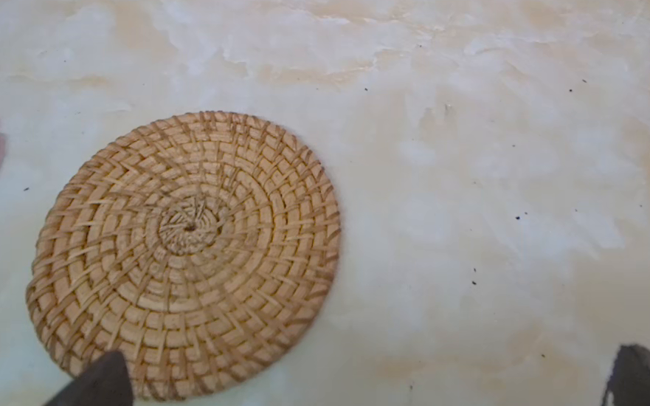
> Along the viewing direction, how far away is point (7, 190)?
0.207 metres
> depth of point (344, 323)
0.185 metres
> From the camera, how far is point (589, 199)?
0.212 metres
